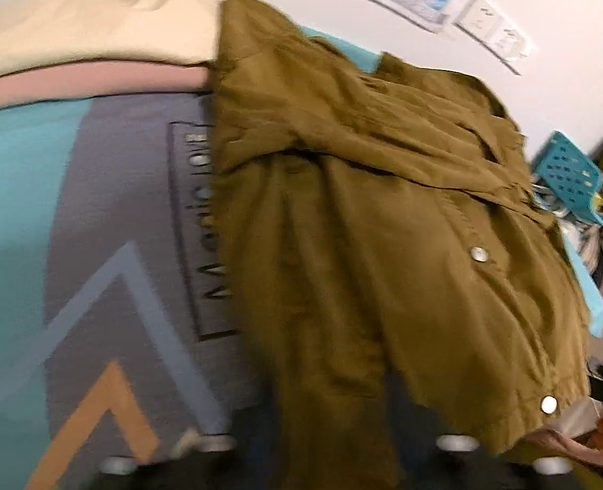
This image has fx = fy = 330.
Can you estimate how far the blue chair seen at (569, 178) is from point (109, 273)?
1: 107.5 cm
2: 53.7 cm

1: 107.5 cm

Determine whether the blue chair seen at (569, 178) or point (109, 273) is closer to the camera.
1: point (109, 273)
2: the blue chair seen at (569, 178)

1: point (109, 273)

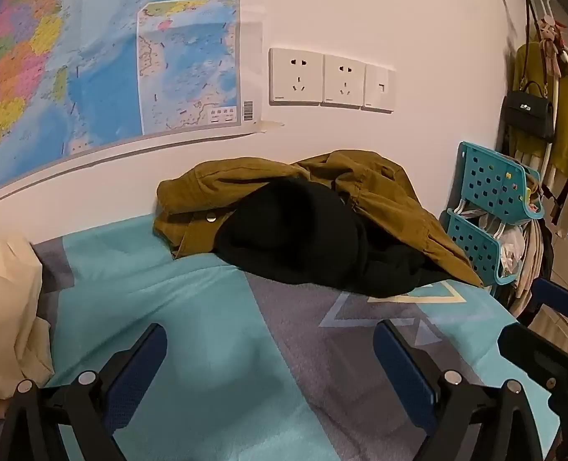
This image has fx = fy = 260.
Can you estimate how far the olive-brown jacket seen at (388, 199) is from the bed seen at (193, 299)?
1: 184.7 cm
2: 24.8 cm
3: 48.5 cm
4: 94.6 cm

2: 24.8 cm

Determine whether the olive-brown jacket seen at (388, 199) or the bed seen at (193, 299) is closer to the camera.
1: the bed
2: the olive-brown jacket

1: the bed

